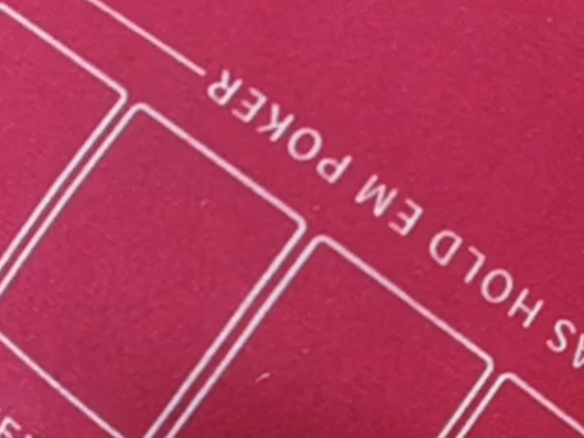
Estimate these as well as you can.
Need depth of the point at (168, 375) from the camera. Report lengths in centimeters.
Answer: ~9.6 cm
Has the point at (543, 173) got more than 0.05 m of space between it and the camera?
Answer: yes
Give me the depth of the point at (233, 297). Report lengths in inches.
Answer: ~3.9 in
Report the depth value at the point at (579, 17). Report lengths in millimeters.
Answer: ~106 mm
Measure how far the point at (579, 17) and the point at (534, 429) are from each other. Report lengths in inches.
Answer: ~2.9 in
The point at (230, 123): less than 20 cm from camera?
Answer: yes
